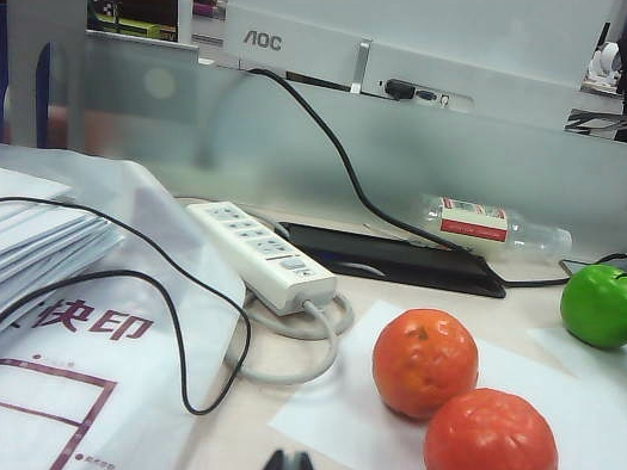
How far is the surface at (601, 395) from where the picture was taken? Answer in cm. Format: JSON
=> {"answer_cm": 45}
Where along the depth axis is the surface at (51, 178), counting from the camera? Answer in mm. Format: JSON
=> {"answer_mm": 486}
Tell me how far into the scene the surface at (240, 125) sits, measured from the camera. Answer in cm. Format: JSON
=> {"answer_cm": 67}
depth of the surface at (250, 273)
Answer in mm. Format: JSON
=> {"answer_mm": 494}
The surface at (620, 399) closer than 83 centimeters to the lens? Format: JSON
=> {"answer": true}
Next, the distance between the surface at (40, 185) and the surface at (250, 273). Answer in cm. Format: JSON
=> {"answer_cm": 18}
